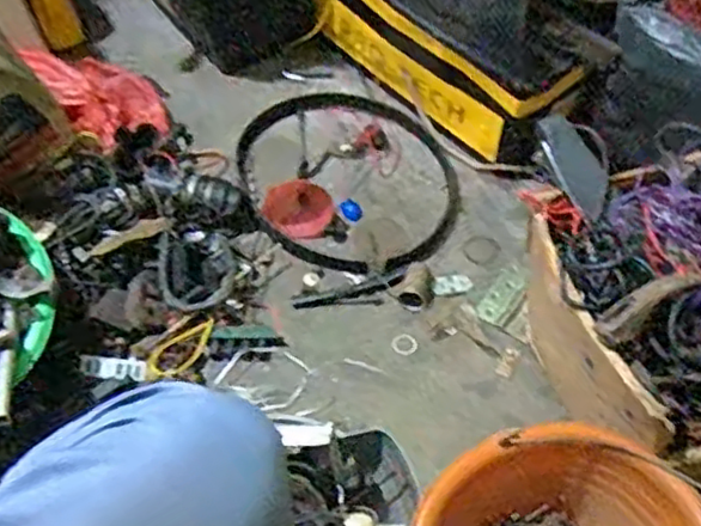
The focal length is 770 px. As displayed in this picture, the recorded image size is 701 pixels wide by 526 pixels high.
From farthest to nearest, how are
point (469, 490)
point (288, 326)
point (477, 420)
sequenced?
point (288, 326), point (477, 420), point (469, 490)

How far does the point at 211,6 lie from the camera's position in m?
1.164

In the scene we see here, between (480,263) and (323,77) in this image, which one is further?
(323,77)

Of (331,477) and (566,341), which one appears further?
(566,341)

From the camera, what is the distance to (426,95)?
3.554ft

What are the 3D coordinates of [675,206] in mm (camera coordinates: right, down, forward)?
(295, -51, 682)

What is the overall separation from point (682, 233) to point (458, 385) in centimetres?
30.0

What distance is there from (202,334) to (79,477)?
21.40 inches

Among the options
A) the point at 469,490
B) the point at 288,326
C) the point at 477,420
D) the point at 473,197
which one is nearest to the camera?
the point at 469,490

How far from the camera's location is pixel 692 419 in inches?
24.44

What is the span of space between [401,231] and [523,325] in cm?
19.4

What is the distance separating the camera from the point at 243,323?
2.975 feet

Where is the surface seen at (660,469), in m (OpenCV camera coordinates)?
(0.266, 0.176, 0.629)

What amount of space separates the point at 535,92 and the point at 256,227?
0.400m

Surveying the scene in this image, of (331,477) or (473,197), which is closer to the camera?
(331,477)

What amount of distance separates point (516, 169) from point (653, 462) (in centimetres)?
50.3

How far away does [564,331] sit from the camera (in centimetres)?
86.9

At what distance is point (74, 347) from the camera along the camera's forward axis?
848 millimetres

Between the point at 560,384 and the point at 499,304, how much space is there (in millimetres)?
131

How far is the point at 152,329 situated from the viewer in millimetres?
887

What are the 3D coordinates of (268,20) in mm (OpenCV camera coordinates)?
(-115, -350, 1174)

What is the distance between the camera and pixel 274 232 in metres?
0.977

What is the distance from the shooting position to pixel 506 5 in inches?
39.18
